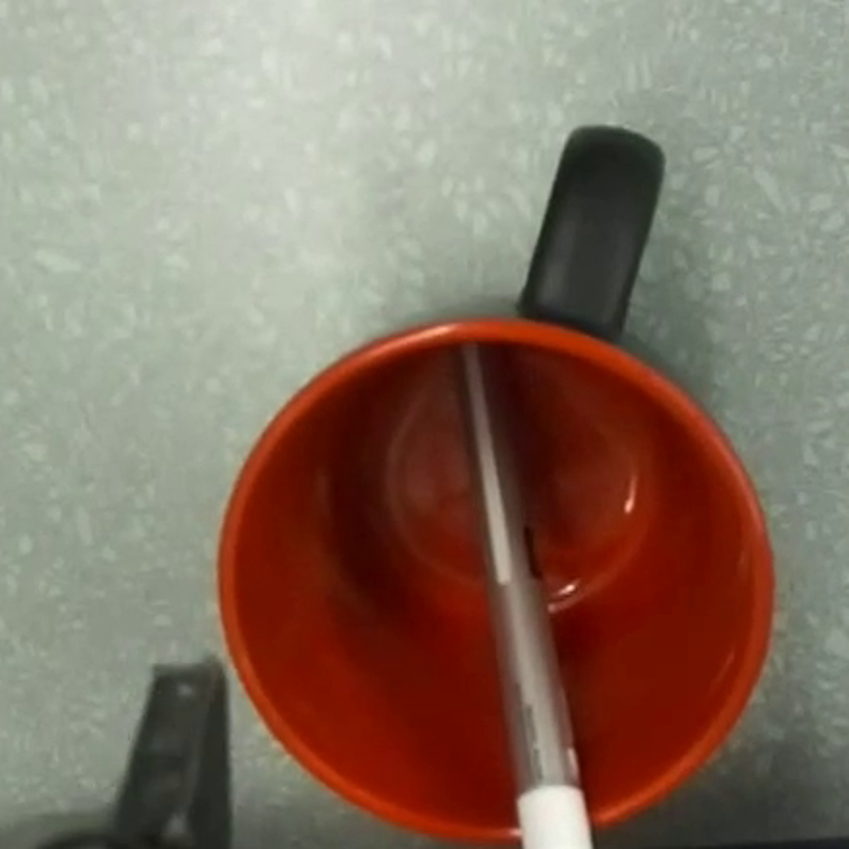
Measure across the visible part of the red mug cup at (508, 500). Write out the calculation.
Actual span ≈ 8.3 cm
Opposite edges: (219, 583), (724, 439)
Apparent span = √((724 − 219)² + (583 − 439)²) = 525 px
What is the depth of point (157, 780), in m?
0.132
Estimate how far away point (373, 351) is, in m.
0.218
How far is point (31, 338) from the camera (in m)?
0.317
